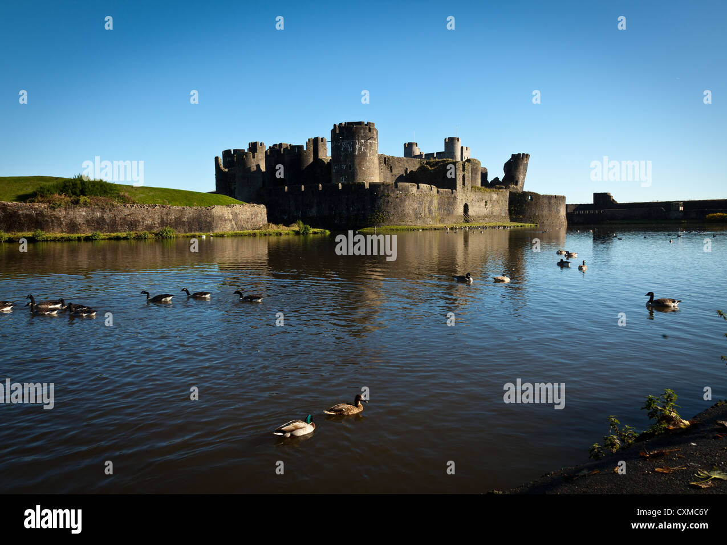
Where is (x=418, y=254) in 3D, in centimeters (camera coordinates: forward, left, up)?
(3741, -444, 146)

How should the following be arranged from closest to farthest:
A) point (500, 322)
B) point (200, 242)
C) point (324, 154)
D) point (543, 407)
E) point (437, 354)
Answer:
point (543, 407) → point (437, 354) → point (500, 322) → point (200, 242) → point (324, 154)

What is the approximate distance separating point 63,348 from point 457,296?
1449 centimetres

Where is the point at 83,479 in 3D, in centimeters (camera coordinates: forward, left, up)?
(674, 407, -301)

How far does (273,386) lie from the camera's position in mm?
10074

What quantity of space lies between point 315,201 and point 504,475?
6464 centimetres

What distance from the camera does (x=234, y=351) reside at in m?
12.6

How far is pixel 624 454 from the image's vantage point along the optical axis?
22.6ft

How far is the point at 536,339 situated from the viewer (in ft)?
44.0

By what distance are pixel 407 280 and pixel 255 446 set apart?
1762cm

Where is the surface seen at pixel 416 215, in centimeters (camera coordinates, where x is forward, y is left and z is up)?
(7021, -807, 864)

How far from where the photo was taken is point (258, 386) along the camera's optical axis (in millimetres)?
10091

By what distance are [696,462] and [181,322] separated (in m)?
14.5

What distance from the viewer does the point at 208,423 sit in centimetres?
839

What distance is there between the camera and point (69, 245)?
44531 millimetres

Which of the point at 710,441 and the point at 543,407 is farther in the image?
the point at 543,407

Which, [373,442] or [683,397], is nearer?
[373,442]

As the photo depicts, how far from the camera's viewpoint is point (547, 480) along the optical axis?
6.39 meters

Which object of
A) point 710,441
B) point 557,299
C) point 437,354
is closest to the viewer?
point 710,441

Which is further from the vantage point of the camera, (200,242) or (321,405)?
(200,242)

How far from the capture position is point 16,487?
21.4 ft

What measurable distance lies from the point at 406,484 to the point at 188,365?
22.8ft

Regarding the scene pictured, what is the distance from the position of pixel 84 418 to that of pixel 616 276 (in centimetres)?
2654
